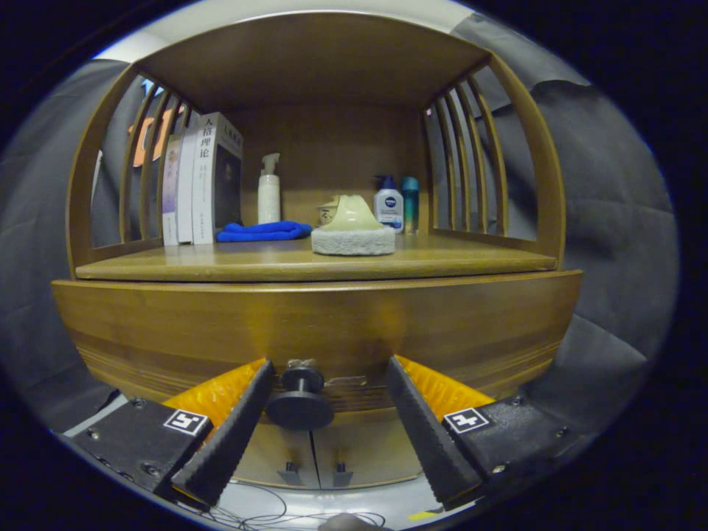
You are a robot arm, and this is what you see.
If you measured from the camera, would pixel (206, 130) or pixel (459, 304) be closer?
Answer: Pixel (459, 304).
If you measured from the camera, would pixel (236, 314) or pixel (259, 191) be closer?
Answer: Pixel (236, 314).
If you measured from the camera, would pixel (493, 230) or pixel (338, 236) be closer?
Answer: Pixel (338, 236).
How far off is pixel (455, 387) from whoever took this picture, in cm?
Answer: 9.9 cm.
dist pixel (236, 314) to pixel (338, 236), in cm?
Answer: 10.0 cm.
